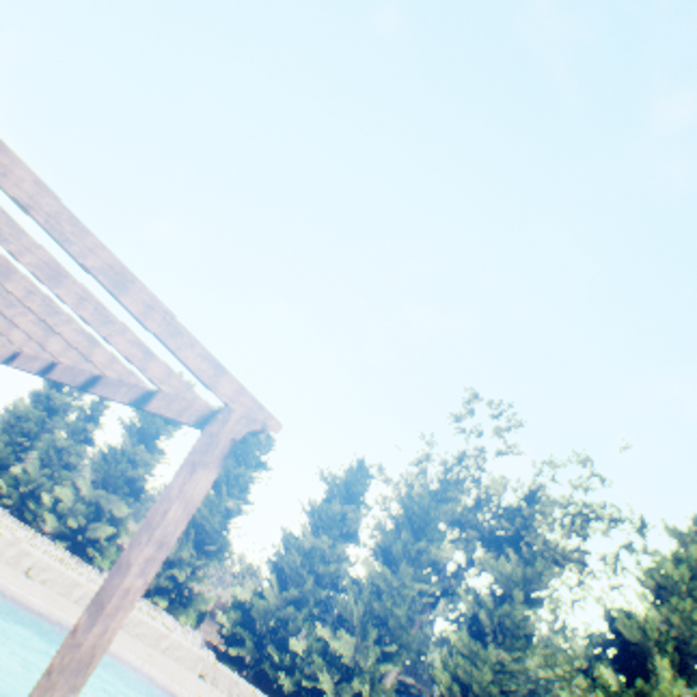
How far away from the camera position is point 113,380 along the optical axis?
530 cm

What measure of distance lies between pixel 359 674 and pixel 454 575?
13257mm

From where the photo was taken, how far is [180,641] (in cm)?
2914

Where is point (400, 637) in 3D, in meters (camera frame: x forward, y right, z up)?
(30.31, 2.03, -11.98)

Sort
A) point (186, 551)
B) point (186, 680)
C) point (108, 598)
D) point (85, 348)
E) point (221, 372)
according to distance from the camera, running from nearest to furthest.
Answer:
point (108, 598)
point (221, 372)
point (85, 348)
point (186, 680)
point (186, 551)

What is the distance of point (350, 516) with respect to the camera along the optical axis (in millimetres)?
35065

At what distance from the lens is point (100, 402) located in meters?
50.3

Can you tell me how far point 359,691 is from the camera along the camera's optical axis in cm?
2856

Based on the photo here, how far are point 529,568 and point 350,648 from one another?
25.7 ft

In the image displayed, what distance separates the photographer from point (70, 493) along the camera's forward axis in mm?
41903

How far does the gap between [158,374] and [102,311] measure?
63cm

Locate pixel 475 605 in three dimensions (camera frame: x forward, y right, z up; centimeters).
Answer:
(2828, 484, -988)

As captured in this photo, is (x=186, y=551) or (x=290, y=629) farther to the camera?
(x=186, y=551)

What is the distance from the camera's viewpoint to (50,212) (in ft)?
10.8

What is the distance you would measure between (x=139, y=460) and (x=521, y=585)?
25.3 meters

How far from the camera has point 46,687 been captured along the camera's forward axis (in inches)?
142

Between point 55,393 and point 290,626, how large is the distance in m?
32.2

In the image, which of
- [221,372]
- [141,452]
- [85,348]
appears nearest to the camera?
[221,372]

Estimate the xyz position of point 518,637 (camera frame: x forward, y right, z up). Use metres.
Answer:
(28.73, 6.57, -11.22)

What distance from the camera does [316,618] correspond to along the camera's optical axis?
33.4 meters

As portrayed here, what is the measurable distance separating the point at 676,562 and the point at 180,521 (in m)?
26.8

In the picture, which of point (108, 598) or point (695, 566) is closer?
point (108, 598)

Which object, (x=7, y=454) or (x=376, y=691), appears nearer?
(x=376, y=691)
